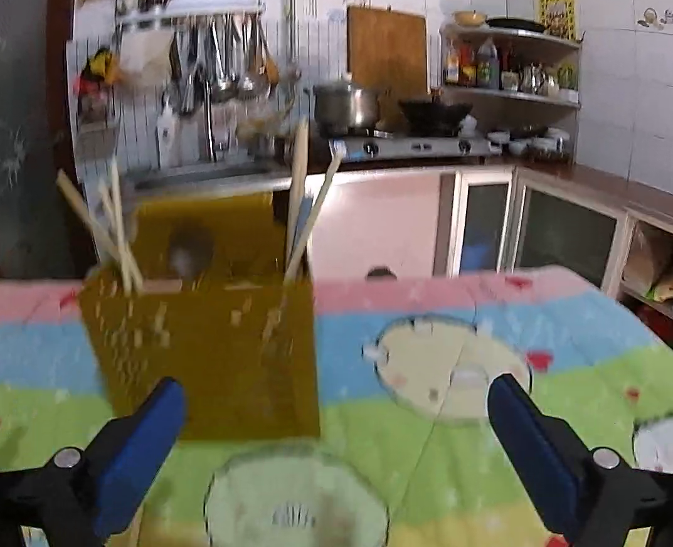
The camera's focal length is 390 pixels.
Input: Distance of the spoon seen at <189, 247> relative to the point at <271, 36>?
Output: 147.9 cm
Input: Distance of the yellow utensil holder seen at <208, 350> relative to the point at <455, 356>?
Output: 22.1 cm
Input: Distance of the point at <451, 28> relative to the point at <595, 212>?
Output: 119.7 cm
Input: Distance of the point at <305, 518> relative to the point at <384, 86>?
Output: 179.5 cm
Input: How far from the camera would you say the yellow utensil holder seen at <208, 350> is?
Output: 22.7 cm
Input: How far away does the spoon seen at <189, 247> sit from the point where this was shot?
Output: 27.1 cm
